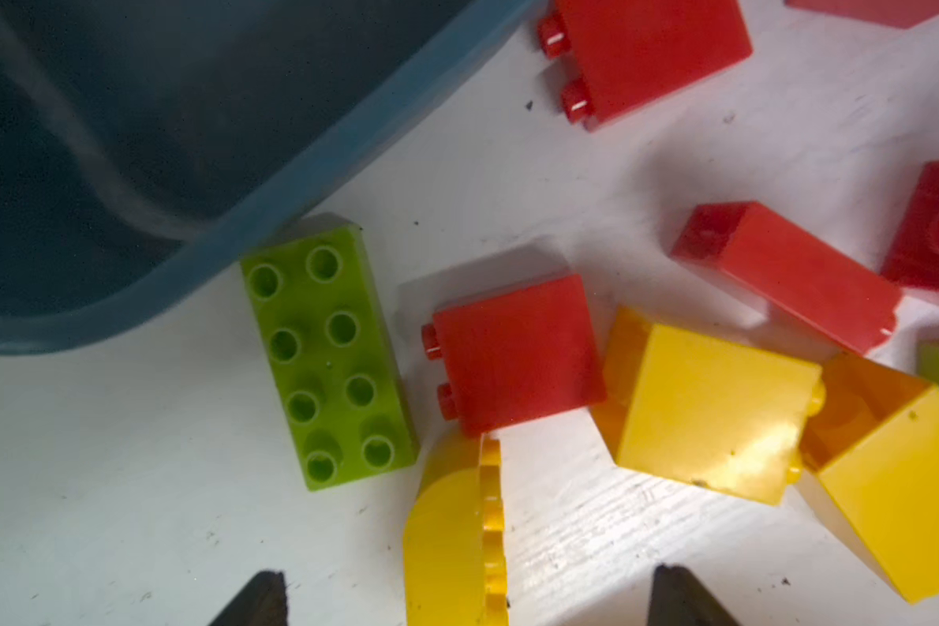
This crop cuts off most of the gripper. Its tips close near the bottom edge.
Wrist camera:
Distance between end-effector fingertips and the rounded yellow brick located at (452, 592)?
0.030 m
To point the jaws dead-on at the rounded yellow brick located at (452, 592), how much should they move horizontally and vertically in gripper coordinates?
left 0.005 m, down 0.024 m
